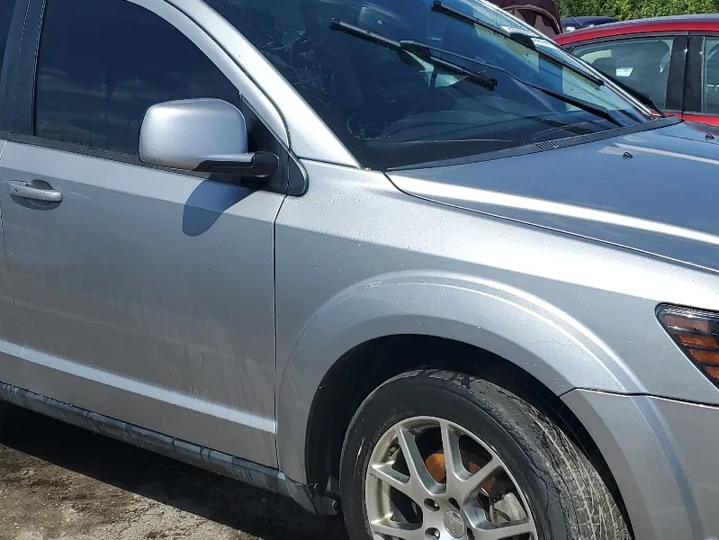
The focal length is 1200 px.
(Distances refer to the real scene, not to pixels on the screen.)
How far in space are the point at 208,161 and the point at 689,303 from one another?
1313 mm

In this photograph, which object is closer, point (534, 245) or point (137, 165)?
point (534, 245)

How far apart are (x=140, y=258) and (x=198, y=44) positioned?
25.4 inches

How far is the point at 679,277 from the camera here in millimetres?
2543

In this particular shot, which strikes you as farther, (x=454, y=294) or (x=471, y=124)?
(x=471, y=124)

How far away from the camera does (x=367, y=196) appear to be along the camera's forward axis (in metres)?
3.08

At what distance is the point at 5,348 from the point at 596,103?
215 centimetres

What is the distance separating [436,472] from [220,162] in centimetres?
98

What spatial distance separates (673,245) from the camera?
8.69 ft

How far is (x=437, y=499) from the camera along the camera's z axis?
2.96 m

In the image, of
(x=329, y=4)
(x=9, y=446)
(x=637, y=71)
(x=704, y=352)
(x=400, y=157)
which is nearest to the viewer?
(x=704, y=352)

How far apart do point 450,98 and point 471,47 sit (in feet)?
1.36

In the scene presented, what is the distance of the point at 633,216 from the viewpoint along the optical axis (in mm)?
2795

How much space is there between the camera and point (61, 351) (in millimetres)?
3891

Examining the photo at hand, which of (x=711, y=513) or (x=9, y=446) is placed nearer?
(x=711, y=513)

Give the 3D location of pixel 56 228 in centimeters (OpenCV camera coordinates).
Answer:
(-95, -13, 377)

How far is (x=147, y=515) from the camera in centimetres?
416

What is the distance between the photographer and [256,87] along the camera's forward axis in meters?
3.37

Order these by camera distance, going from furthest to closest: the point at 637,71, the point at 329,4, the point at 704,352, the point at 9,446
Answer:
the point at 637,71 > the point at 9,446 > the point at 329,4 > the point at 704,352

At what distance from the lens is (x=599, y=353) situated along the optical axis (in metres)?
2.60

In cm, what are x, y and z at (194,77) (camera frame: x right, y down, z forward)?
(-48, -56, 352)

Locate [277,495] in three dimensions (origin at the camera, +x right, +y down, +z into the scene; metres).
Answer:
(-0.30, 0.82, 4.33)

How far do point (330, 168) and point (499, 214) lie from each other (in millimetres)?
532
